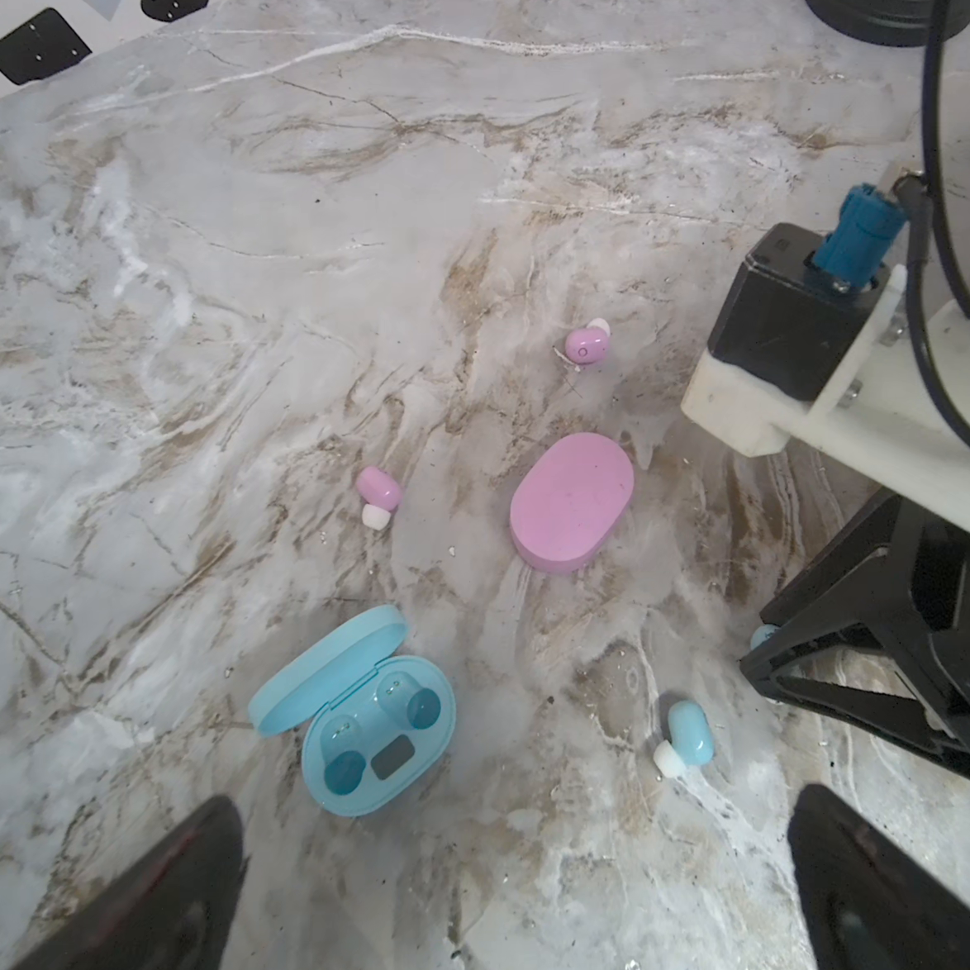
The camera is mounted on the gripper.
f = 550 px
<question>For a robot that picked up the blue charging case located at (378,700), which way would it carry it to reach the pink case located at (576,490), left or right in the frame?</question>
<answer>Right.</answer>
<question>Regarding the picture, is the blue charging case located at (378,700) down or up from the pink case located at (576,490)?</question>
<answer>Down.</answer>
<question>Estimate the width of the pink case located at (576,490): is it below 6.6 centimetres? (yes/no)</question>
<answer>Yes.</answer>
